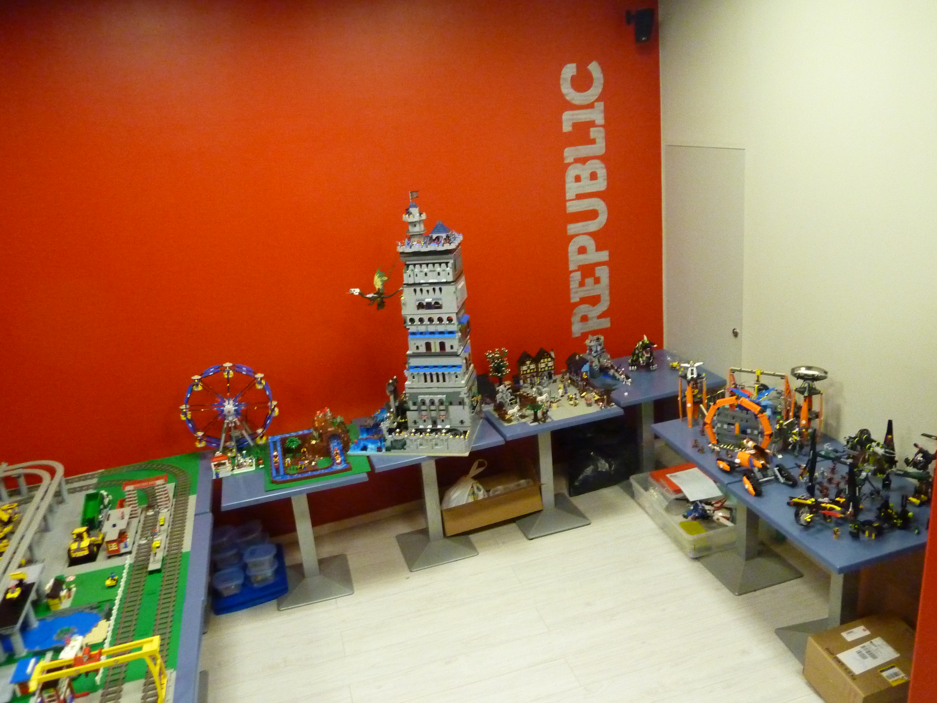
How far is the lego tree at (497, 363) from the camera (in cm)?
433.2
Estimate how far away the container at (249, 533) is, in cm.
423.7
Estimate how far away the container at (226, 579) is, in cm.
398.8
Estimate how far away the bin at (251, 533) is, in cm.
423.7
